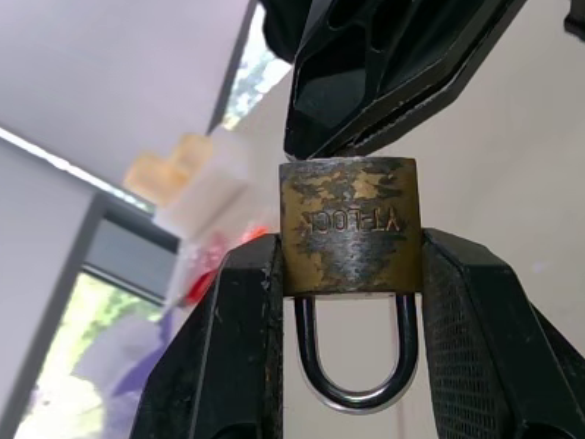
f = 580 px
Question: In terms of distance from the camera, does the surface at x=574, y=403 exceed the brass padlock seen at x=348, y=225? Reply YES or NO.
Answer: NO

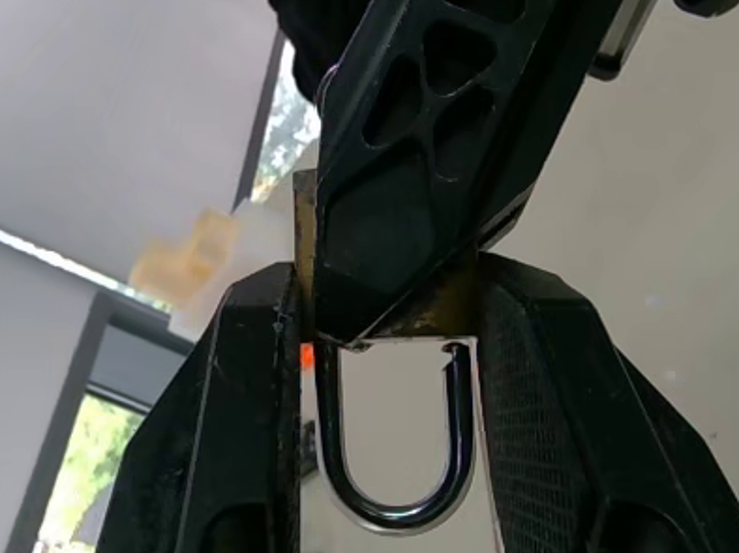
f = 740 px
Question: In terms of distance from the camera, does the surface at x=462, y=184 exceed the surface at x=212, y=252? Reply YES or NO.
Answer: NO

